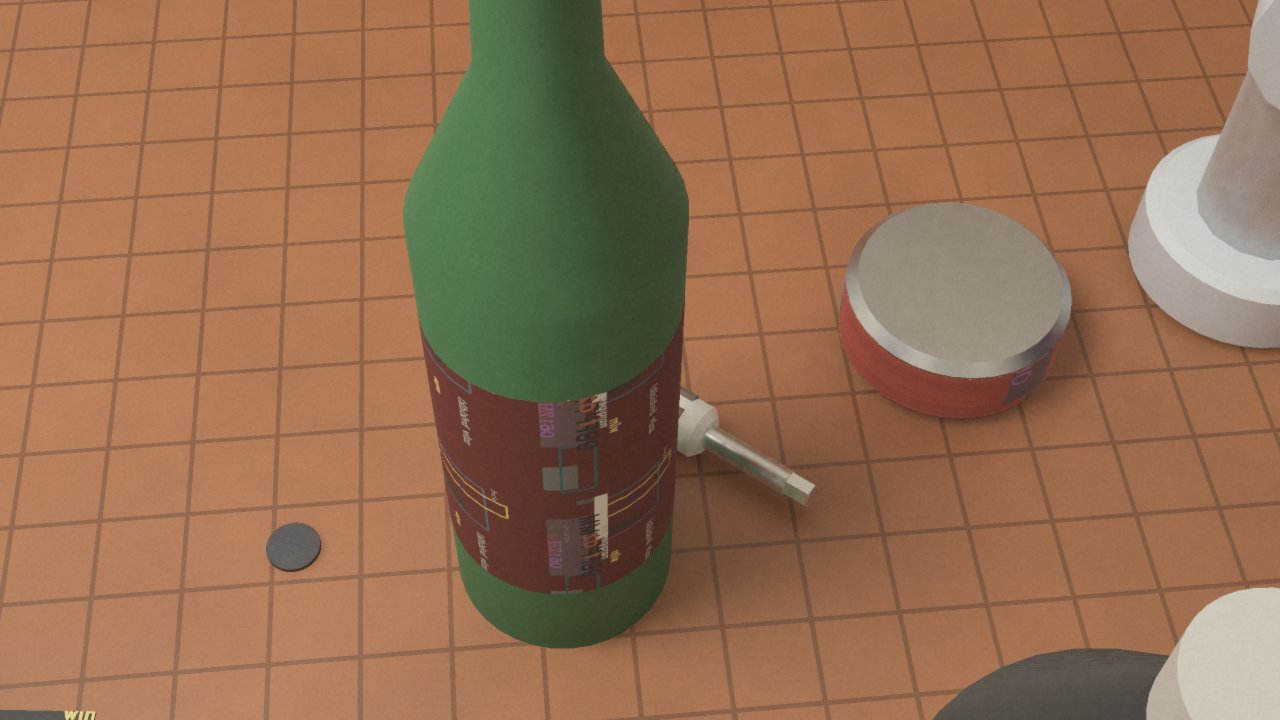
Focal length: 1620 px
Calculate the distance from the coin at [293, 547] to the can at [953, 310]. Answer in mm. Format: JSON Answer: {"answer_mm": 256}
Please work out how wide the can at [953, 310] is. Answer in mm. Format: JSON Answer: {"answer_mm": 82}
